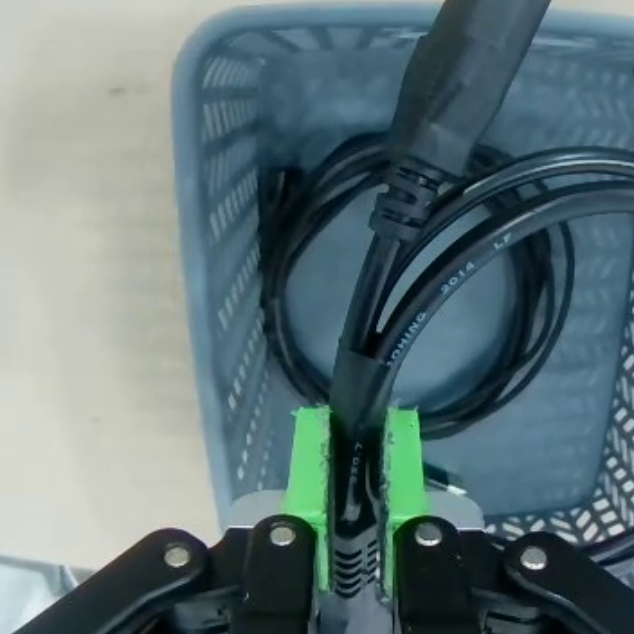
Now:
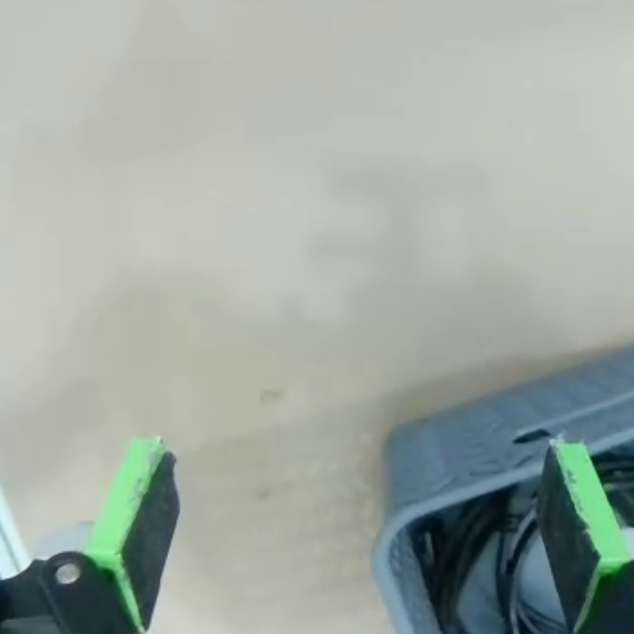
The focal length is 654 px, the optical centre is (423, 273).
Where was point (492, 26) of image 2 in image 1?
out of view
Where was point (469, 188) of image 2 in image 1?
out of view
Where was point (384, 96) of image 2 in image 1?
out of view
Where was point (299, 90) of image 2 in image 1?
out of view
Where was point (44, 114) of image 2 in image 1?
out of view
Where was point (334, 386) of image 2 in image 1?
out of view
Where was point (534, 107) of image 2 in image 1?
out of view
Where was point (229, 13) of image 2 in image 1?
out of view
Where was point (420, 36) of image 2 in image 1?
out of view
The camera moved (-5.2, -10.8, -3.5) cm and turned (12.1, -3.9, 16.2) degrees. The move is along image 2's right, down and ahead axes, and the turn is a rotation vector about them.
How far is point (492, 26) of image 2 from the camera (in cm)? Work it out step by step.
Match in image 1: out of view, so can't triangulate
Depth by eye ≈ 34.1 cm
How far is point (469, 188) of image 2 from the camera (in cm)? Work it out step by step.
Match in image 1: out of view, so can't triangulate
Depth by eye ≈ 34.5 cm
